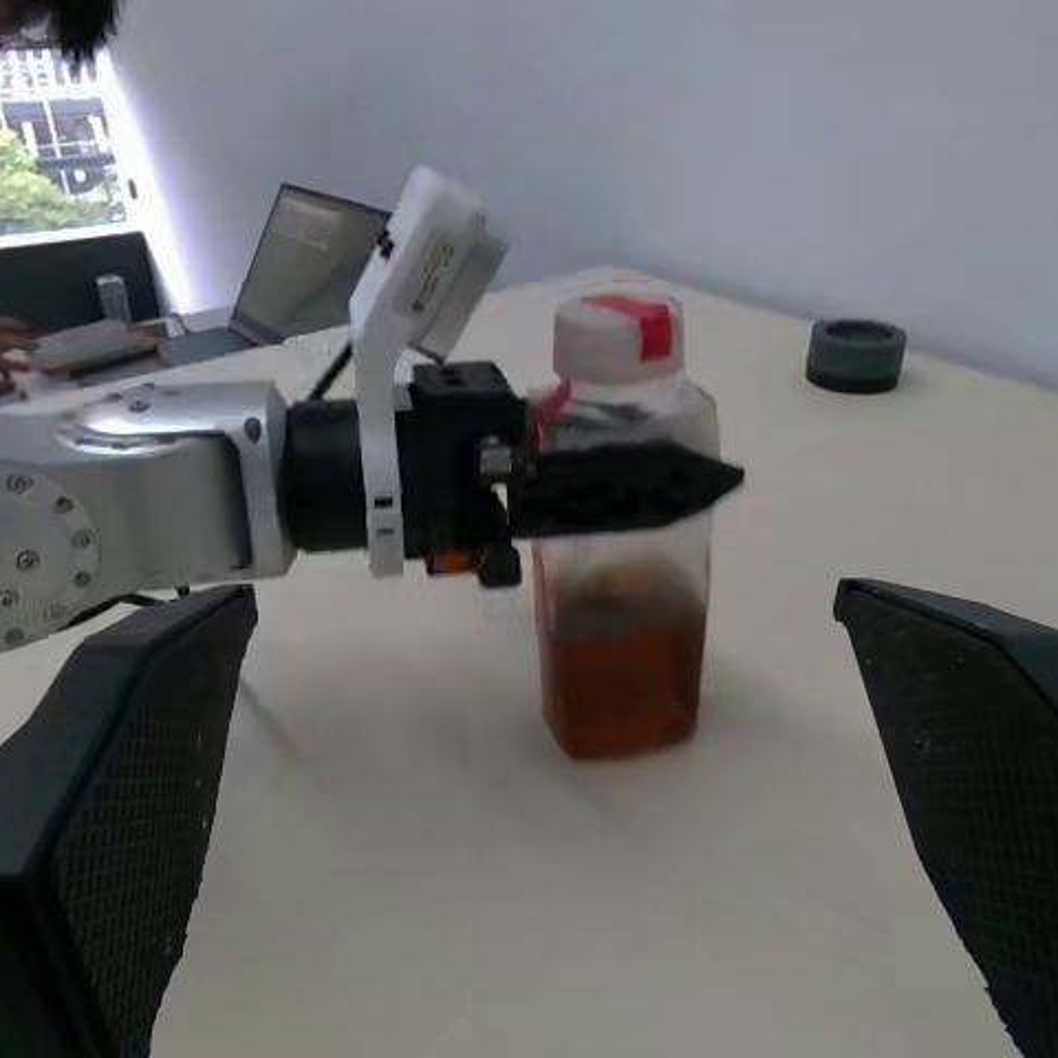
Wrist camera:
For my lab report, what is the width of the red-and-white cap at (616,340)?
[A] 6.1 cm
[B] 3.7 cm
B
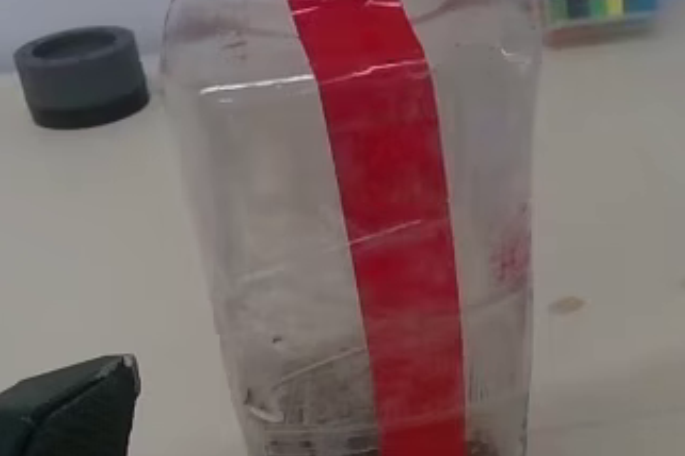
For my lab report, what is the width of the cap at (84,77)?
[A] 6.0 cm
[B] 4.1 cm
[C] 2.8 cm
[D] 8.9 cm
A
